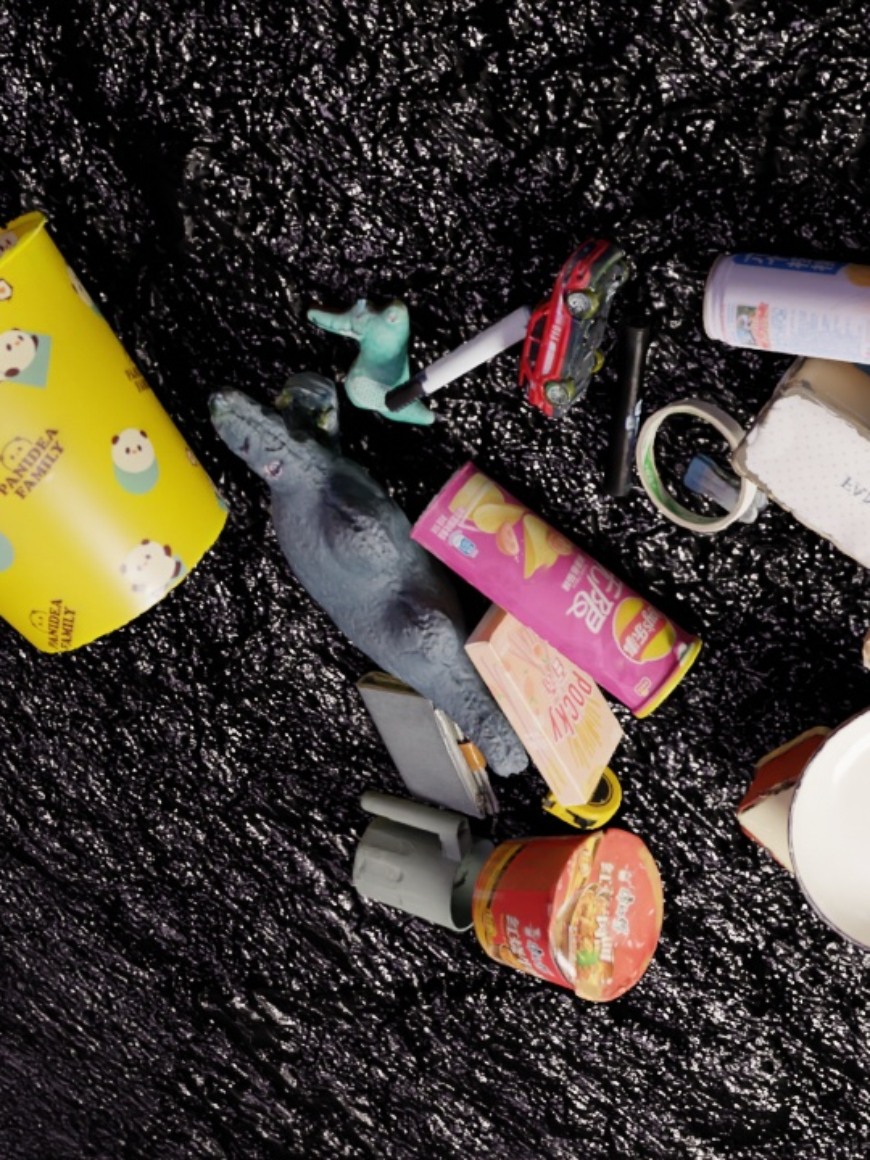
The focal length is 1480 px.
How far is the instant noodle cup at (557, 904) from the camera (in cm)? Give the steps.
Edge pixels: (472, 915), (663, 915)
Real size across the view ~ 15.8 cm
Size in the image = 663 - 472 = 191 px
Depth = focal length * real size / size in the image = 1480 * 15.8 / 191 = 122.4 cm
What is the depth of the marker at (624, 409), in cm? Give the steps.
Edge pixels: (636, 319), (616, 498)
Real size across the view ~ 11.6 cm
Size in the image = sqrt((636 - 616)**2 + (498 - 319)**2) = 180 px
Depth = focal length * real size / size in the image = 1480 * 11.6 / 180 = 95.4 cm
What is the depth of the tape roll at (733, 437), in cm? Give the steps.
Edge pixels: (699, 400), (700, 534)
Real size across the view ~ 8.6 cm
Size in the image = sqrt((700 - 699)**2 + (534 - 400)**2) = 134 px
Depth = focal length * real size / size in the image = 1480 * 8.6 / 134 = 95.0 cm
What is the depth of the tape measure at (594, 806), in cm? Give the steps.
Edge pixels: (544, 809), (616, 775)
Real size across the view ~ 6.4 cm
Size in the image = sqrt((616 - 544)**2 + (809 - 775)**2) = 80 px
Depth = focal length * real size / size in the image = 1480 * 6.4 / 80 = 118.4 cm
